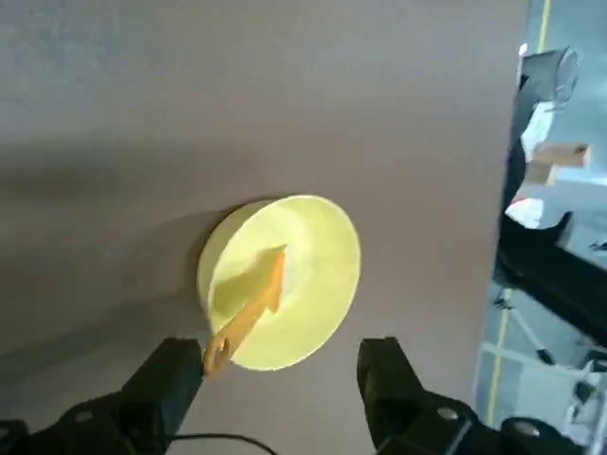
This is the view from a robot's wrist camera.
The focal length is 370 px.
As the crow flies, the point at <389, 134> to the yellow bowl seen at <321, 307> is 165mm.
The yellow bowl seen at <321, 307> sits 282mm from the camera.
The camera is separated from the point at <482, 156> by 441mm.
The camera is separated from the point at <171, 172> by 217mm.
